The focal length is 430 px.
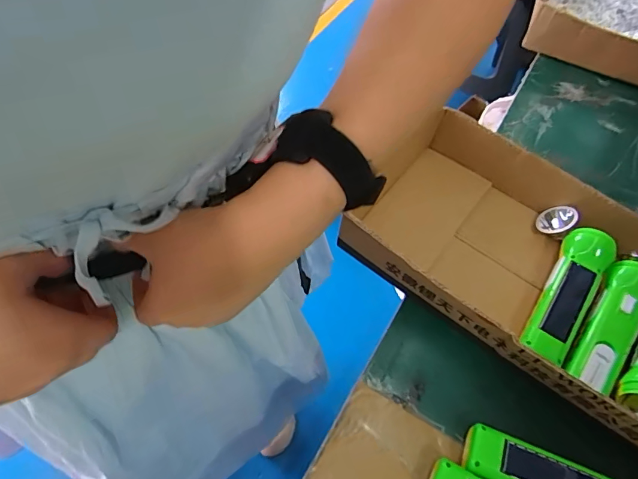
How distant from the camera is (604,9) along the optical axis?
73.2 centimetres

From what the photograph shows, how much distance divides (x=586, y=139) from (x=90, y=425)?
2.280 ft

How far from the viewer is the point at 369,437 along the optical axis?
1.320 feet

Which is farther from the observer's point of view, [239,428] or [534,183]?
[239,428]

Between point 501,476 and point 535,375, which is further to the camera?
point 535,375

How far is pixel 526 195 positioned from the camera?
534mm

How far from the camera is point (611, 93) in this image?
65.5 cm

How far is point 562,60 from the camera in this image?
696 mm

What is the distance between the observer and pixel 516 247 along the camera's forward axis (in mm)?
503

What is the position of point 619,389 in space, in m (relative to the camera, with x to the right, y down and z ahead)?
(0.281, 0.140, 0.402)

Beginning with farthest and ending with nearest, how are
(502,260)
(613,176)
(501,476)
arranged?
(613,176) > (502,260) > (501,476)

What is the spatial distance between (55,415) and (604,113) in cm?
77.9

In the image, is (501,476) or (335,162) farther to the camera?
(501,476)

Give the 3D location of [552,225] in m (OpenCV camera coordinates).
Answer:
(0.280, -0.017, 0.514)

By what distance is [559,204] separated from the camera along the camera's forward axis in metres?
0.512

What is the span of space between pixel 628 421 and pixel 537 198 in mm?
263

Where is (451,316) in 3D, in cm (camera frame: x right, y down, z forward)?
(13.6, 7.8, 43.7)

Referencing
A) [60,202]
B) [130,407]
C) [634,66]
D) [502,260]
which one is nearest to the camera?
[60,202]

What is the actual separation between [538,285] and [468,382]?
0.146m

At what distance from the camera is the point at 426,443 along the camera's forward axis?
15.90 inches

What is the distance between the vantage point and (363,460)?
1.296ft

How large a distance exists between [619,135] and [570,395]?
1.391ft

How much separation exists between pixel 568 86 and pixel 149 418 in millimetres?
751
